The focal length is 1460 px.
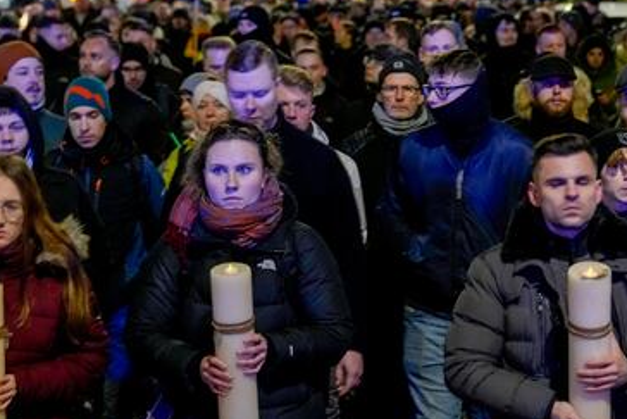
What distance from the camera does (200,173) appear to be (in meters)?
4.86

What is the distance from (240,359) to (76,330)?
2.63 ft

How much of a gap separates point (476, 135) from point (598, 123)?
3741 mm

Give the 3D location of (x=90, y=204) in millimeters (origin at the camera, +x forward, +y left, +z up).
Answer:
(5952, 898, 21)

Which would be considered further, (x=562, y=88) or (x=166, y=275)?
(x=562, y=88)

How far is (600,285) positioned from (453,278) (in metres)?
2.23

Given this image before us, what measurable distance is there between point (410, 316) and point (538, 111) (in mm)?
2324

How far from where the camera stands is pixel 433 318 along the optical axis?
6.05 metres

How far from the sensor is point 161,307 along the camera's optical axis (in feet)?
15.4

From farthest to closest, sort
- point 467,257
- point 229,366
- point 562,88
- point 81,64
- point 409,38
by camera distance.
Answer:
point 409,38 > point 81,64 > point 562,88 > point 467,257 > point 229,366

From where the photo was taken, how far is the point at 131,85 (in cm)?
1106

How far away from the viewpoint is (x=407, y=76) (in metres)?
7.80

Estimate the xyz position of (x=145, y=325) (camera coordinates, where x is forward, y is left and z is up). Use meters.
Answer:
(4.71, 0.53, -0.37)

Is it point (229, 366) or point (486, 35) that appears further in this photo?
point (486, 35)

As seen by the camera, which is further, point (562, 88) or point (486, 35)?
point (486, 35)

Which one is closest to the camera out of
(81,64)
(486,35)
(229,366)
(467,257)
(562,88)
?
(229,366)

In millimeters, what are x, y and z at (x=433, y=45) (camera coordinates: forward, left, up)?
(9819, -806, 1103)

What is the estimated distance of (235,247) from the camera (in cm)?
469

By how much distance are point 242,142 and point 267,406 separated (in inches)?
34.0

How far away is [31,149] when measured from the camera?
5964 millimetres

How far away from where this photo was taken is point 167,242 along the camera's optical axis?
4.80m

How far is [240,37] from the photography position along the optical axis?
14.0 meters

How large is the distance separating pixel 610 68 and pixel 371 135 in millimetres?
4430
